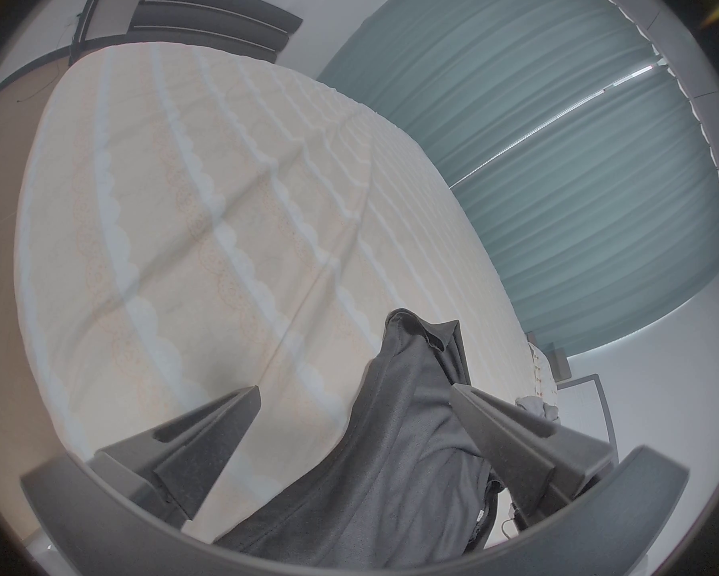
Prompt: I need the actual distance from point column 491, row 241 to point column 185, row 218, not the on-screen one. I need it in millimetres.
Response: 1659

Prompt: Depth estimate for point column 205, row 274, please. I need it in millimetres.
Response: 118

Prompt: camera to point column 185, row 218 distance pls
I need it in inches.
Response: 4.6

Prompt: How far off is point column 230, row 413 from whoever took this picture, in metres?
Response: 0.068

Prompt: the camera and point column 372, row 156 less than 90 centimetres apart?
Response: Yes

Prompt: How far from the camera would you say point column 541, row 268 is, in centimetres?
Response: 119.9

